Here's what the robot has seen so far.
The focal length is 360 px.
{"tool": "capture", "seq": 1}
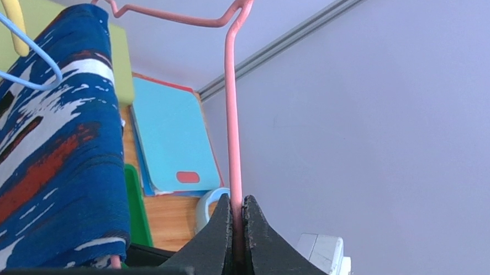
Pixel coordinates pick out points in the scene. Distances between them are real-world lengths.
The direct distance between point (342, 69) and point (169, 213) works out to 56.6 cm.
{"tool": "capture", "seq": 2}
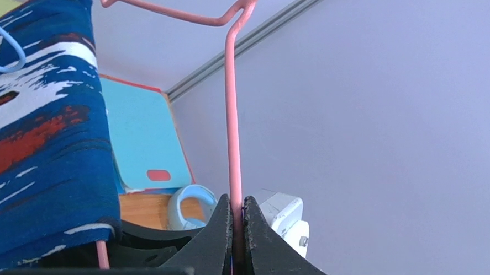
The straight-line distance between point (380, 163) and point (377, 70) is 22.5 cm.
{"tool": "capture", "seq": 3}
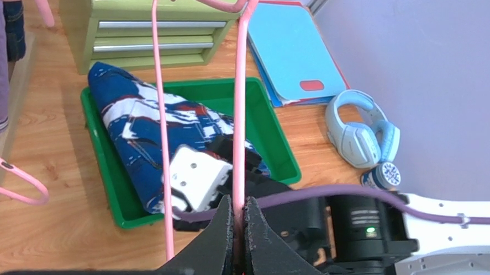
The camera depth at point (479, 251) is 35.2 cm.
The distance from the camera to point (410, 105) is 94.3 cm.
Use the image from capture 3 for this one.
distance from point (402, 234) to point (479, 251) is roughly 8.7 cm
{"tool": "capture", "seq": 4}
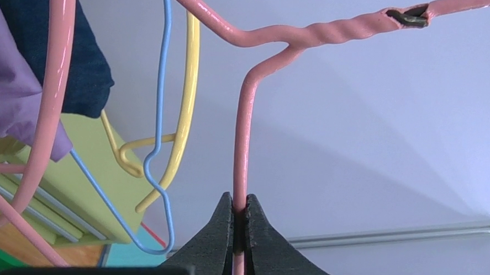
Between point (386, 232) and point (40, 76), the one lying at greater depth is point (386, 232).
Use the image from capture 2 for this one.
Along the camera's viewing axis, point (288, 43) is 101.2 cm out.
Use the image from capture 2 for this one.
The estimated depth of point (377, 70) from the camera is 87.9 cm.
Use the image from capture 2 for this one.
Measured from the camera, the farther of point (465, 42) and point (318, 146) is point (318, 146).
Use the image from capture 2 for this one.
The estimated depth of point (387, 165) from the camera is 84.1 cm.
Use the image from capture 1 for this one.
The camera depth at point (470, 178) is 74.4 cm.
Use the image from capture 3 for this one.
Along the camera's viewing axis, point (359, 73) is 106.3 cm out.
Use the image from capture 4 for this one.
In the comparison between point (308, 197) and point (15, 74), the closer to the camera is point (15, 74).
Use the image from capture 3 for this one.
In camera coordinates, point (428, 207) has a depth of 35.4 cm.
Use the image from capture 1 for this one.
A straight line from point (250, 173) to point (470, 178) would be 55.7 cm long.
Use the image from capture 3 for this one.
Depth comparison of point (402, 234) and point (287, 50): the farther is point (287, 50).
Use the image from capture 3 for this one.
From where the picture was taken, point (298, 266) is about 8.0 cm away.
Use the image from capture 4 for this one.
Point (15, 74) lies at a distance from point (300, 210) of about 84.1 cm.
